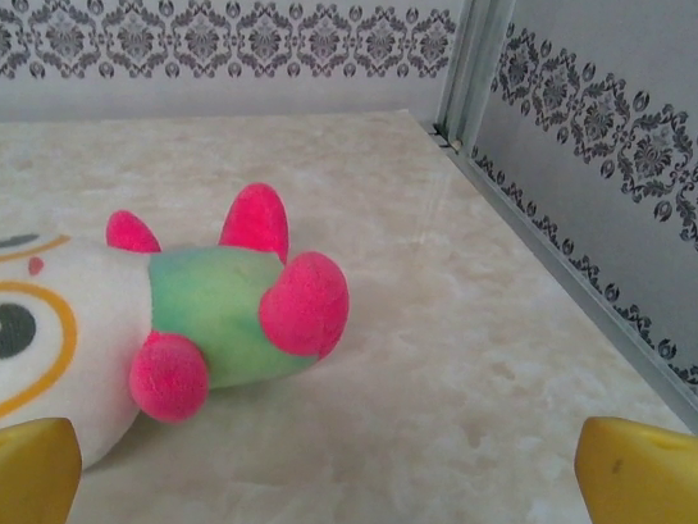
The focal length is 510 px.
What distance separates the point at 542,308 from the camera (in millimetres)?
331

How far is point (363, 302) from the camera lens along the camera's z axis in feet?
1.034

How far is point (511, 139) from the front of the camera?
513 millimetres

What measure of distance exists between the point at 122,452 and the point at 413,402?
14.1cm

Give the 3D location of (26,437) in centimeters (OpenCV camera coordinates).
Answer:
(-5.2, 2.8, 7.9)

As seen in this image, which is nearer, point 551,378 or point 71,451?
point 71,451

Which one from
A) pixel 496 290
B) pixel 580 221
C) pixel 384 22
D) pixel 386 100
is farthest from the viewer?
pixel 386 100

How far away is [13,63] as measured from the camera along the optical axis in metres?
0.431

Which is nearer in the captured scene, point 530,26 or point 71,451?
point 71,451

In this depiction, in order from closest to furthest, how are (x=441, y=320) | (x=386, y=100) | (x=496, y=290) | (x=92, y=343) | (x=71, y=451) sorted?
(x=71, y=451) < (x=92, y=343) < (x=441, y=320) < (x=496, y=290) < (x=386, y=100)

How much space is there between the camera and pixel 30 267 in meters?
0.191

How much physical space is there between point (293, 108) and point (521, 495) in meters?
0.427

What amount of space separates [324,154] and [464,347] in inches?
9.45

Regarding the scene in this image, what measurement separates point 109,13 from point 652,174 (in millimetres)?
461

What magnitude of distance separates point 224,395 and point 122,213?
0.352ft

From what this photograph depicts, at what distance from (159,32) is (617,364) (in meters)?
0.455

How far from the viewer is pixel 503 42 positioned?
0.508 metres

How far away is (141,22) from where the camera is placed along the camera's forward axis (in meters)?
0.443

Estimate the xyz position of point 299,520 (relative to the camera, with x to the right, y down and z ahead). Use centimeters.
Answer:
(-2.1, 10.8, 21.0)

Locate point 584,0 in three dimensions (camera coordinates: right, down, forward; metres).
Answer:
(0.190, -0.210, 0.407)

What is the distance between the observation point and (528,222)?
0.482 metres

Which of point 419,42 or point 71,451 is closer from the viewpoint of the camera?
point 71,451

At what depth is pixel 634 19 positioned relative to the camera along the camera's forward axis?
366 millimetres
